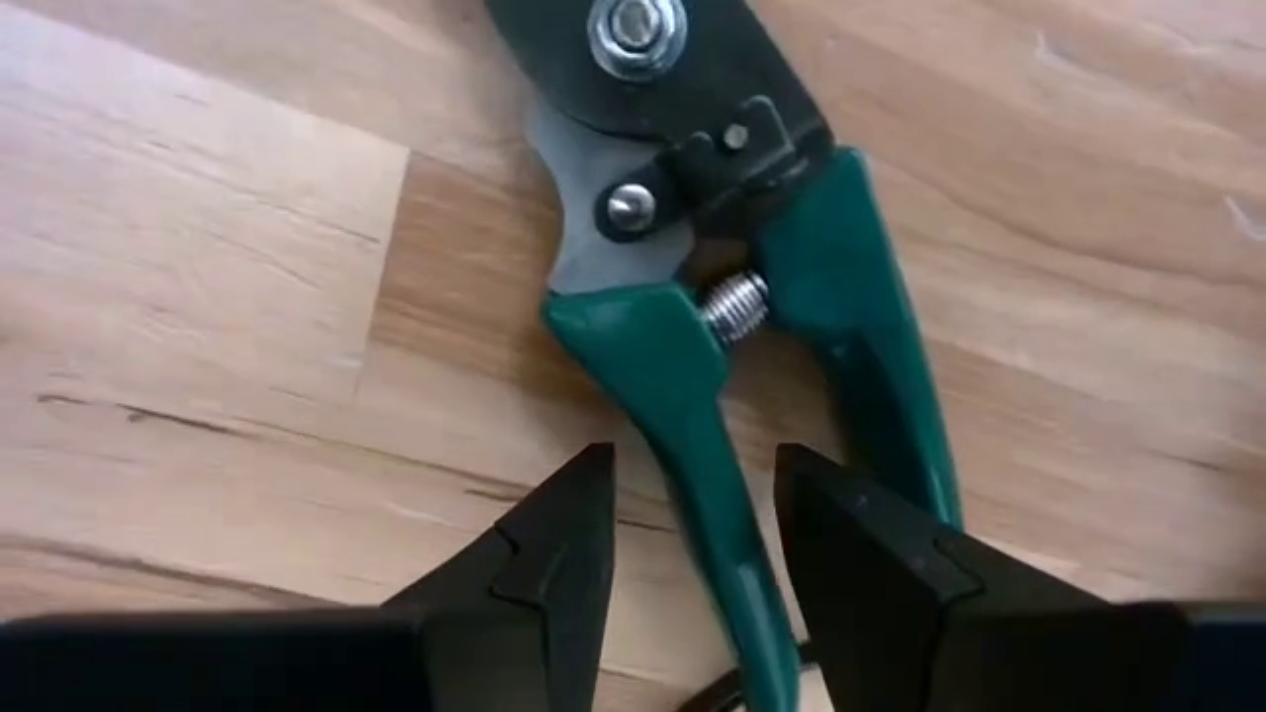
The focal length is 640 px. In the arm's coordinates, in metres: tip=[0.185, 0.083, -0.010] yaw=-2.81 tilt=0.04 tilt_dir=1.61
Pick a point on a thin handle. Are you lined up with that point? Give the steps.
Thin handle: pixel (630, 329)
Where the gripper would land: (707, 463)
Error right in the image ≈ -0.013 m
Error up in the image ≈ 0.026 m
Image right, in the arm's axes = (cos(yaw), sin(yaw)) = (cos(-2.81), sin(-2.81)) = (-0.946, -0.326)
Image up, in the arm's axes = (-sin(yaw), cos(yaw)) = (0.326, -0.946)
Move = error right · image right + error up · image up = -0.013 · (-0.946, -0.326) + 0.026 · (0.326, -0.946) = (0.021, -0.020) m
Goal = tip + move = (0.185, 0.083) + (0.021, -0.020) = (0.206, 0.063) m
Length of the move = √(0.021² + (-0.020)²) = 0.029 m
Lined up (within 0.02 m)? 0.029 ≥ 0.02, so no
